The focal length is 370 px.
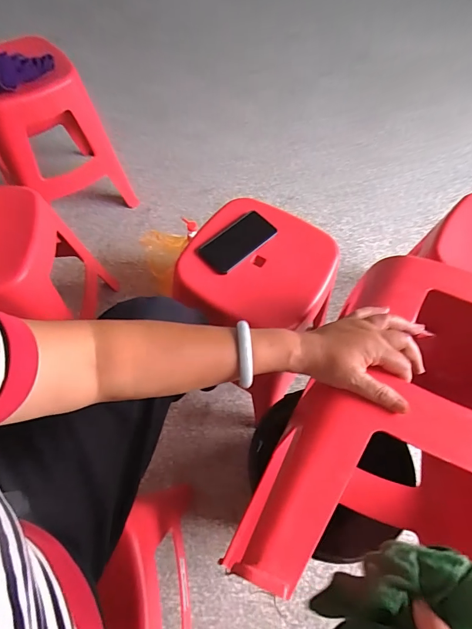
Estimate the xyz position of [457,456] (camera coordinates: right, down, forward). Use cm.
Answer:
(21.6, 13.9, 36.3)

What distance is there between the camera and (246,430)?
103.4 centimetres

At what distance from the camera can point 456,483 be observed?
0.622 meters

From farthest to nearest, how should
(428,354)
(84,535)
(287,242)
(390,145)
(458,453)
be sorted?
(390,145), (287,242), (428,354), (84,535), (458,453)

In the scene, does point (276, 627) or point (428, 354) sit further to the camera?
point (276, 627)

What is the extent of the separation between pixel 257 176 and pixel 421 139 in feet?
2.331

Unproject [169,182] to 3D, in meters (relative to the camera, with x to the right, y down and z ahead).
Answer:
(-0.269, -0.530, 1.507)

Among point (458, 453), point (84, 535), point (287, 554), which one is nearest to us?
point (287, 554)

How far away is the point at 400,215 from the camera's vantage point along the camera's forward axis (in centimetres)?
139.7

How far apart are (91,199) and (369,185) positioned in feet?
3.571

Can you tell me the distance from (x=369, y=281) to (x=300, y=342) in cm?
21.2

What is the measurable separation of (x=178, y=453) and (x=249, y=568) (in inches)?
29.47

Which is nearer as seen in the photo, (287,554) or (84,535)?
(287,554)

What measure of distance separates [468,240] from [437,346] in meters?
0.281

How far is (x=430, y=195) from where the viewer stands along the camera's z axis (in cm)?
145.4

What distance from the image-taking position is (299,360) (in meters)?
0.407

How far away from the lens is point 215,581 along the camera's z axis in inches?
34.24

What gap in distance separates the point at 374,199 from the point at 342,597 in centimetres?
135.9

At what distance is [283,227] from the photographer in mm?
785

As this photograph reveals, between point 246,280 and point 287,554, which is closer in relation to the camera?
point 287,554

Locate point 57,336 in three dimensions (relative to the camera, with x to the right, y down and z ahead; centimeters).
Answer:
(-16.2, 2.0, 33.6)

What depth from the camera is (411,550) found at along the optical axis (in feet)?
1.112

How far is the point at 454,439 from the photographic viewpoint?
1.220 feet
